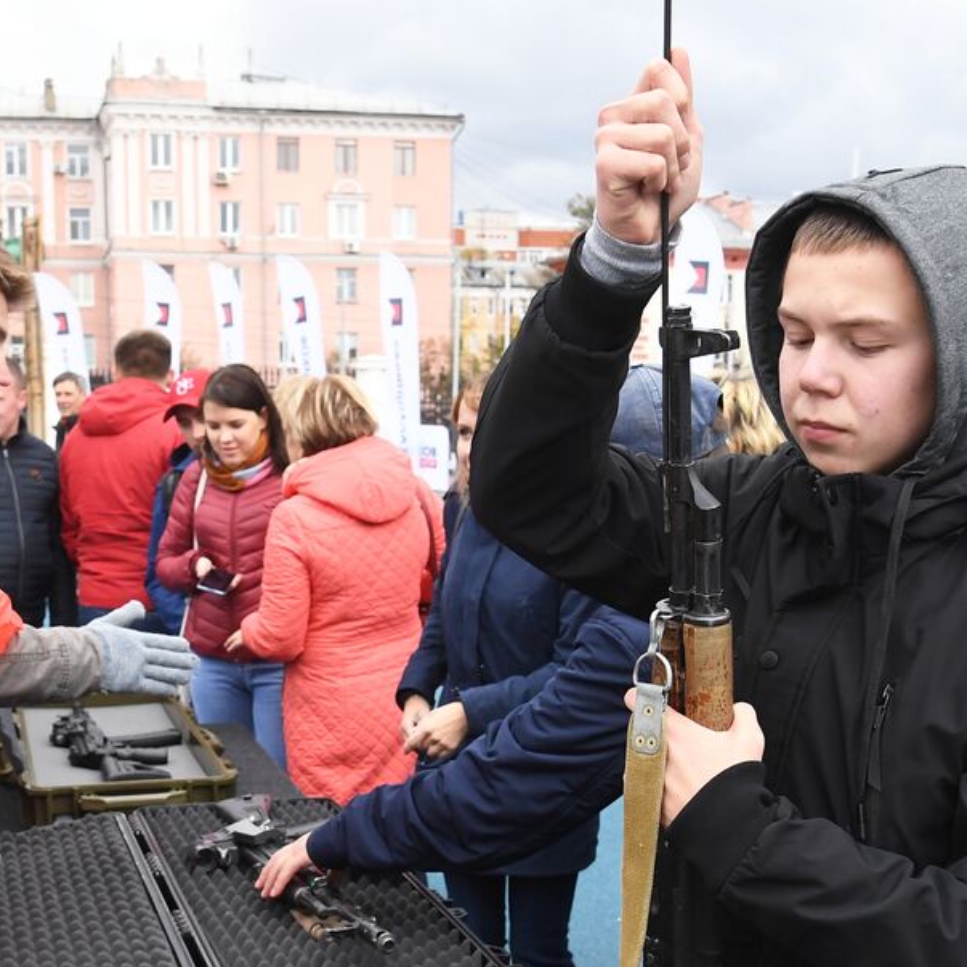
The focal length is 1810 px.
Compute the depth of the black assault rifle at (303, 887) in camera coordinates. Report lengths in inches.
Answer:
Somewhere near 95.0 inches.
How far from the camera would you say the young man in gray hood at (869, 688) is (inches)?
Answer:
I'd estimate 65.8 inches.
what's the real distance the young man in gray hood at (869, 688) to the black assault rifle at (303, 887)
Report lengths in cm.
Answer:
~93.5 centimeters
